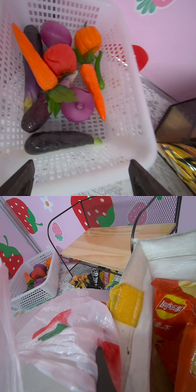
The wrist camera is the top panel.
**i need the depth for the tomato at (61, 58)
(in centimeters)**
about 22 centimeters

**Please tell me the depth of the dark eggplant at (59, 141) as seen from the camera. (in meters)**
about 0.21 meters

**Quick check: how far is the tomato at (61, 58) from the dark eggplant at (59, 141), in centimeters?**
about 15 centimeters

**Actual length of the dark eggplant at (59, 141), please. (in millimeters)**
about 132 millimeters

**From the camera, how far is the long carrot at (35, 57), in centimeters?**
about 21 centimeters

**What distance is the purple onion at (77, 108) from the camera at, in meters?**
about 0.22 meters

